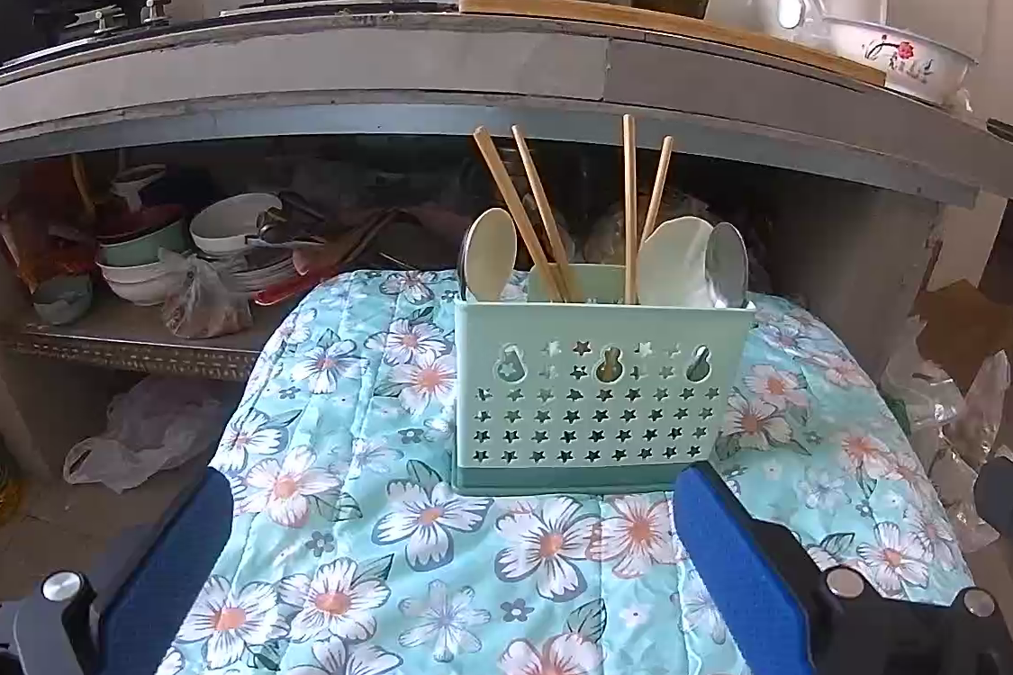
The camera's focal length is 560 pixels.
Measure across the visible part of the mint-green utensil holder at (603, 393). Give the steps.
True size ~ 15.4 cm
Edges: (603, 492), (605, 266)
Size in the image = sqrt((605 - 603)**2 + (492 - 266)**2) = 226 px
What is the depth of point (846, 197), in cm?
56.5
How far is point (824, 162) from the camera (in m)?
0.465
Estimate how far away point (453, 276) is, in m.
0.572
